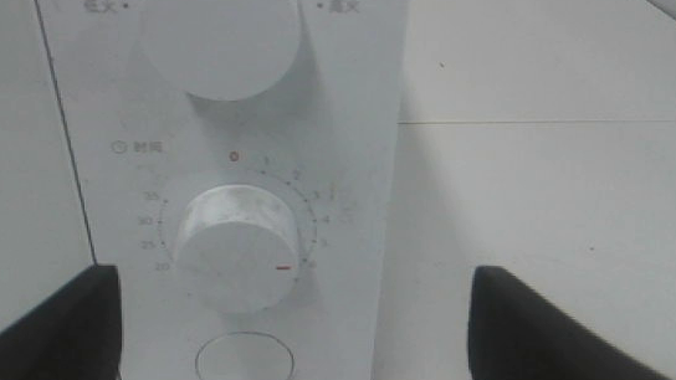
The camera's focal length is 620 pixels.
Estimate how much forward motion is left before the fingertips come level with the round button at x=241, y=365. I'd say 0.083 metres.
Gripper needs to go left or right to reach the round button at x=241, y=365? Pretty sure it's left.
